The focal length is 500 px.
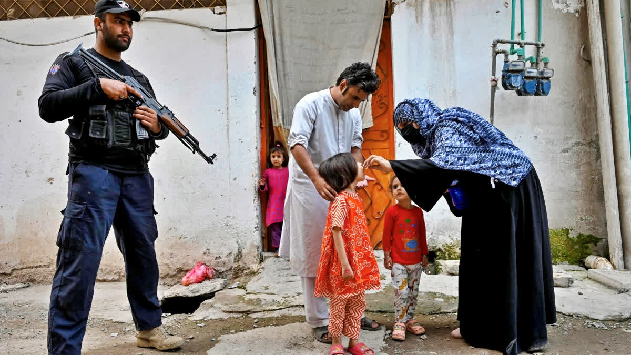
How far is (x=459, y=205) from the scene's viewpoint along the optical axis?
3010 mm

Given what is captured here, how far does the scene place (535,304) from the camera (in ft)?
9.22

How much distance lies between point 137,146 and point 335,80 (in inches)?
98.3

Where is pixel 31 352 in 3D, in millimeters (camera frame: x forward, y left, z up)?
(3072, 1733, -1067)

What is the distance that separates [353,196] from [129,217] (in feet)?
4.13

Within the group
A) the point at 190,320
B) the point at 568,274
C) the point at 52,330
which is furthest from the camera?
the point at 568,274

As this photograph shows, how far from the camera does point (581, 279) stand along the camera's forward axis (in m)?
4.38

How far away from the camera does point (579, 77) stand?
484cm

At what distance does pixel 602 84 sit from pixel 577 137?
1.74 ft

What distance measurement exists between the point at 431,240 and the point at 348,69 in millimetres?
2445

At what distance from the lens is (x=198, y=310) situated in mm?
3893

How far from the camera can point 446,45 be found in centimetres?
487

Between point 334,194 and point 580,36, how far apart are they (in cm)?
351

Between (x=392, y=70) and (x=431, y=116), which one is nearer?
(x=431, y=116)

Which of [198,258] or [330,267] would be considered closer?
[330,267]

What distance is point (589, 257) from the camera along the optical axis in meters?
4.71

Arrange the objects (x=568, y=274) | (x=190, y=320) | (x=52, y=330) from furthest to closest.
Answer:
1. (x=568, y=274)
2. (x=190, y=320)
3. (x=52, y=330)

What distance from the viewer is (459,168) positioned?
2.68 meters

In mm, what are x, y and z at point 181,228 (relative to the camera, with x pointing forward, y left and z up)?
(5008, 1338, -508)

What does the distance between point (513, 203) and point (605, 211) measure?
2604 millimetres

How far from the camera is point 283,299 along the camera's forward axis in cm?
401

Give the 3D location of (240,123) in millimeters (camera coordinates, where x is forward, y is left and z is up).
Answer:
(4965, 740, 535)
